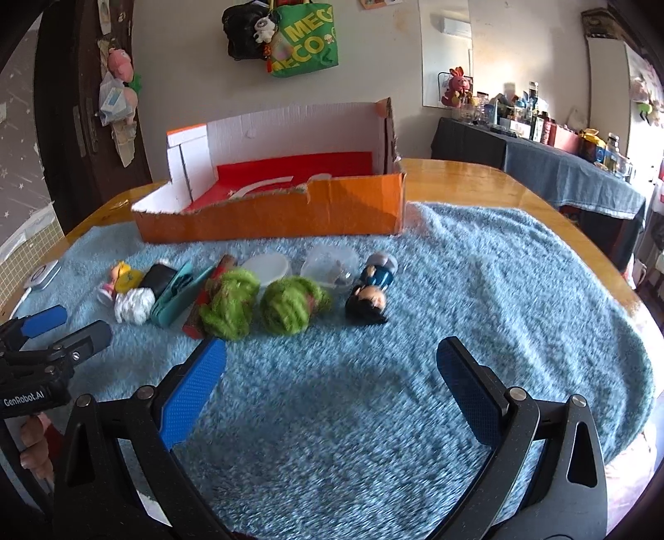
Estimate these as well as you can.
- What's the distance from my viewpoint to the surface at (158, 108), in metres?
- 0.897m.
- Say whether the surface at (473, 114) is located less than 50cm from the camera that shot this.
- No.
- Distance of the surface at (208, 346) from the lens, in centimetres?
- 9.6cm.
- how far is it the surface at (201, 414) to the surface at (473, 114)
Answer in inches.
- 53.9in.
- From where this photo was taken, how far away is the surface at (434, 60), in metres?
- 0.809m.
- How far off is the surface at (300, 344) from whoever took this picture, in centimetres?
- 14.5cm.
